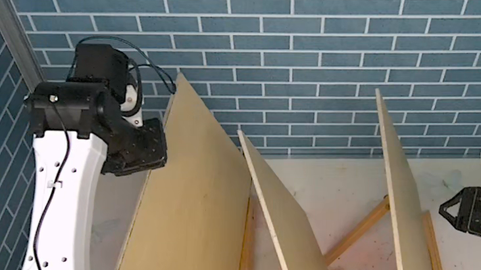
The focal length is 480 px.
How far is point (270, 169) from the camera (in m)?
0.935
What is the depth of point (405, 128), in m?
1.195
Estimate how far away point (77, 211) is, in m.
0.508
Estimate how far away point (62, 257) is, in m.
0.492
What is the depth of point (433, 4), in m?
0.956
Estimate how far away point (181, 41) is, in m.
1.011
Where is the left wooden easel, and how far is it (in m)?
(247, 261), 0.967 m
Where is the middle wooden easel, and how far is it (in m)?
(249, 263), 0.963 m
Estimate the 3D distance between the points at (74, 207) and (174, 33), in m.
0.612
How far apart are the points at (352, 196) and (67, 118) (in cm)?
75.6
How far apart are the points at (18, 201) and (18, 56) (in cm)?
30.1
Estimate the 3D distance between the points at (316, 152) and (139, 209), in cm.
63.0
